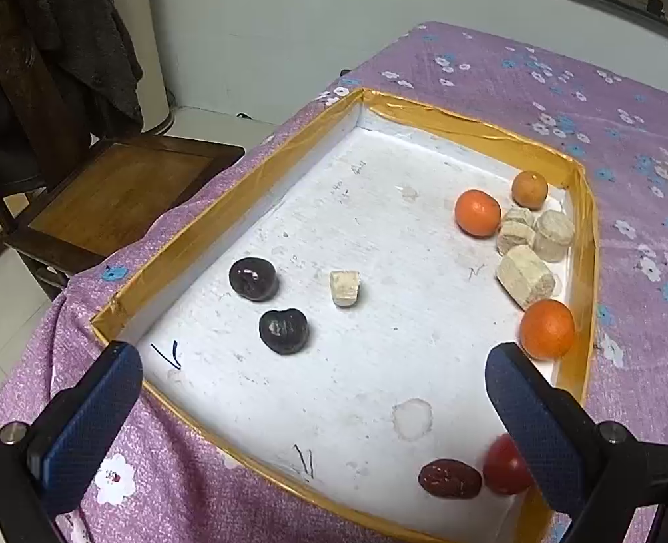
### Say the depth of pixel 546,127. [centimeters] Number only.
41

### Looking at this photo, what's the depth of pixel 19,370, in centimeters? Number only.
18

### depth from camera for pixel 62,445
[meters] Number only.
0.06

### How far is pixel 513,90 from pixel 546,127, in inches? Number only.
4

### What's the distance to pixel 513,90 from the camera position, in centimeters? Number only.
47

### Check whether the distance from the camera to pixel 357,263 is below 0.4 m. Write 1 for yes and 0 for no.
1

